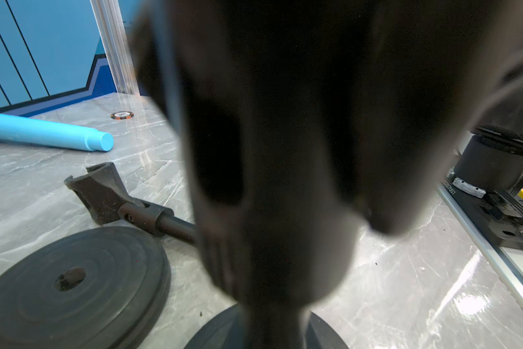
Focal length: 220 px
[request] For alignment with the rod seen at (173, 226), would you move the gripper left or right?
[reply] left
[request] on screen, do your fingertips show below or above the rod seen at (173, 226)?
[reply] below
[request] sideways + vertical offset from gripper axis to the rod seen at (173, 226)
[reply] left: 8.6 cm, then down: 2.7 cm
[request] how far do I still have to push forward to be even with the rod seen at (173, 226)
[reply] 9.1 cm
